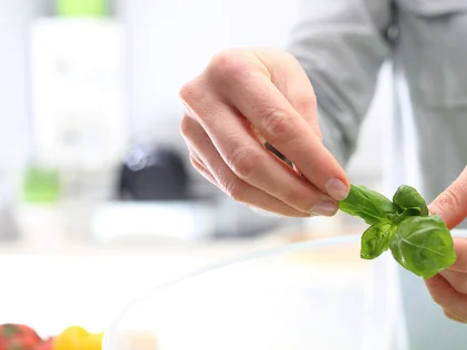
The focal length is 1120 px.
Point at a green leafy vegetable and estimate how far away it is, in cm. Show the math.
Position in the image: (402, 229)
Endpoints: (349, 194), (452, 264)
Apparent span = √((452 − 349)² + (264 − 194)²) = 125 px
True span ≈ 8.0 cm
Depth = focal length × true span ÷ apparent span = 1120 × 8.0 ÷ 125 = 71.7 cm
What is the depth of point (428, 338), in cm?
98.1
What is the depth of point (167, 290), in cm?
81.5
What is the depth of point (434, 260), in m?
0.69
